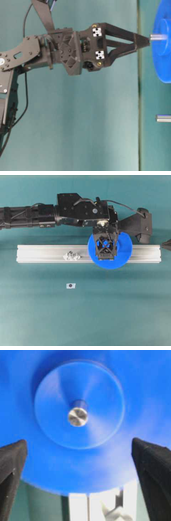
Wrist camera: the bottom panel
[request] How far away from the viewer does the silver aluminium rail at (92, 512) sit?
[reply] Around 27.0 centimeters.
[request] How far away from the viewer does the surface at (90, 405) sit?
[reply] Around 19.3 centimeters.
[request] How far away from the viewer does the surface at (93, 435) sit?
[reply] Around 20.2 centimeters.
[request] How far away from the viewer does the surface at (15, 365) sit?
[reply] Around 19.3 centimeters.
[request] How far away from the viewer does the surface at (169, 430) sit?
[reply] Around 20.7 centimeters.
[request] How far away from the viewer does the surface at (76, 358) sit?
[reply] Around 18.9 centimeters.
